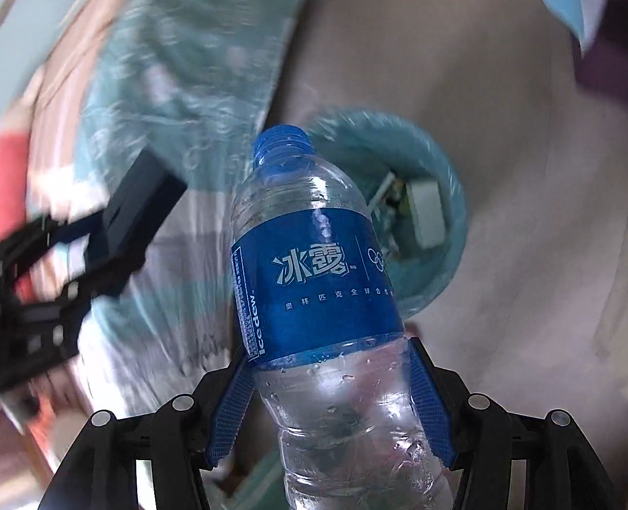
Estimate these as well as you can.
The camera depth at the point at (235, 412) is 8.5 cm.
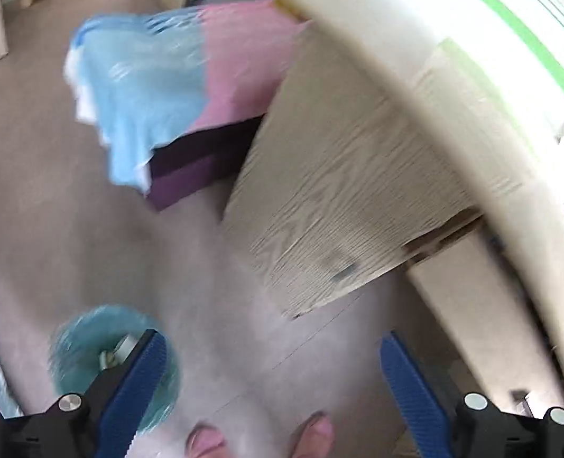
The camera depth at the point at (151, 194) is 77.4 cm.
